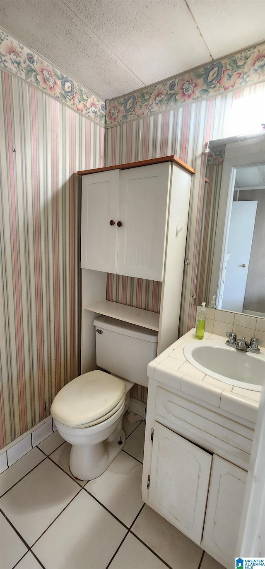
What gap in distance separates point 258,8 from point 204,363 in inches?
58.8

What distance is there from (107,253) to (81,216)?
351mm

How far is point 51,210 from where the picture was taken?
146cm

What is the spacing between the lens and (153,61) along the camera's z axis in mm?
1271

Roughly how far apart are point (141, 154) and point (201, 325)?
112 centimetres

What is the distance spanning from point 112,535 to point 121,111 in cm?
234

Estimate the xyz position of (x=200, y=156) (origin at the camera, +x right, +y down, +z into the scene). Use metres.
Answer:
(0.37, -0.70, 1.34)

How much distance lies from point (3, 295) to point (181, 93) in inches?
57.9

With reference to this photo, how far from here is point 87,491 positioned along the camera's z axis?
4.22 feet

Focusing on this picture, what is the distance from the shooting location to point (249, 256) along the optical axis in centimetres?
122

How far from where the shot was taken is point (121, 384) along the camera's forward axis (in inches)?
57.3

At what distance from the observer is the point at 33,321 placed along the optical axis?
145cm

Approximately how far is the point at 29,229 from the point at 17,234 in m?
0.08

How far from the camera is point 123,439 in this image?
159 cm

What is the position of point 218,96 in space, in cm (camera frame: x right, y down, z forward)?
(44, -97, 125)

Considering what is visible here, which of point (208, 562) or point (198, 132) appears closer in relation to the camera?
point (208, 562)

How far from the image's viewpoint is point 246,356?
1.16m

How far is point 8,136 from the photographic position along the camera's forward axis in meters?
1.19

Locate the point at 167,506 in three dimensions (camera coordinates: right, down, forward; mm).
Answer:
(152, 975, 1072)
